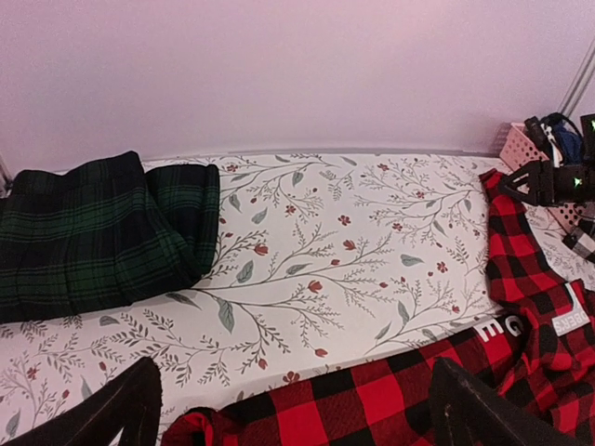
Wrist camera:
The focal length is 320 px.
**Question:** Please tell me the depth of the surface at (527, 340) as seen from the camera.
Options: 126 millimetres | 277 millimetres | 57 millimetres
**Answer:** 277 millimetres

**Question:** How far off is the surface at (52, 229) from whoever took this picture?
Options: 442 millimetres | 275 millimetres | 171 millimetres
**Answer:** 275 millimetres

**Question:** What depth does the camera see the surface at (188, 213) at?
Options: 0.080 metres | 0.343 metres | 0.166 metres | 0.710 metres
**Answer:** 0.343 metres

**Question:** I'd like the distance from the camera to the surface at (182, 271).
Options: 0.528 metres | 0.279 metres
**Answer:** 0.279 metres

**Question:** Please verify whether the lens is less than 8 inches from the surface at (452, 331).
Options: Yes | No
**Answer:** No

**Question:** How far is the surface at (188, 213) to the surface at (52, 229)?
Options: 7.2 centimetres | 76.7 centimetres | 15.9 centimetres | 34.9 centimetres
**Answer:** 15.9 centimetres

